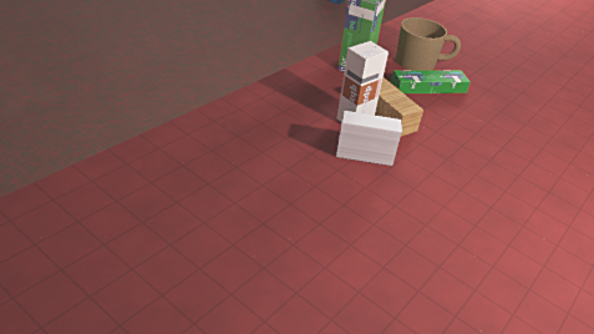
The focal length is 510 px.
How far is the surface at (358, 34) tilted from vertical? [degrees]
Roughly 0 degrees
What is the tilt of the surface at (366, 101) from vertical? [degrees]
Roughly 0 degrees
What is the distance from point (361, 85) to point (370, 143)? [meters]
Roughly 0.08m
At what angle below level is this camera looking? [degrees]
Roughly 40 degrees
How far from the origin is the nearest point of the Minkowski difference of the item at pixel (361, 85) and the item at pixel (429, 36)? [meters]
Roughly 0.16m
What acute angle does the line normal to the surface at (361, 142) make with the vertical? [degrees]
Roughly 90 degrees
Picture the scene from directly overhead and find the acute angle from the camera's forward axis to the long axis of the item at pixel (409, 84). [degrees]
Roughly 75 degrees
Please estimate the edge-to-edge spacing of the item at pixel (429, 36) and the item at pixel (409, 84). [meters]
Roughly 0.03m
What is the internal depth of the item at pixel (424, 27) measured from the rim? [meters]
Roughly 0.06m
